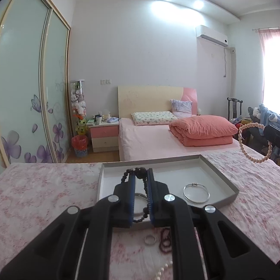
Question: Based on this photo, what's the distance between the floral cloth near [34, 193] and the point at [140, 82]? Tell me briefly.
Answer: 2.20m

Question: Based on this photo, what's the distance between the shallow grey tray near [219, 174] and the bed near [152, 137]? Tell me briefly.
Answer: 1.14m

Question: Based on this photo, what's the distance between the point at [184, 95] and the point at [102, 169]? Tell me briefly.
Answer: 2.31m

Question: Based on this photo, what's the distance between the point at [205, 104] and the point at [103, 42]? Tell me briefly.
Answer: 2.33m

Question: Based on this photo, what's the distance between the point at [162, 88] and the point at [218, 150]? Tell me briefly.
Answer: 1.47m

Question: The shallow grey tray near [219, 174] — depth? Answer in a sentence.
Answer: That's 0.32m.

